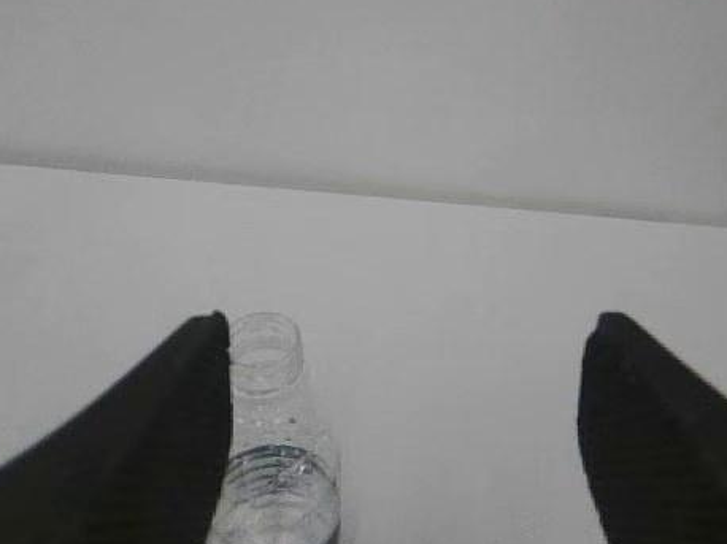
Where does the bottle at [272, 484] sit relative to the end effector, in its frame, along all three axes, in cm?
4.8 left, 15.7 down, 12.6 forward

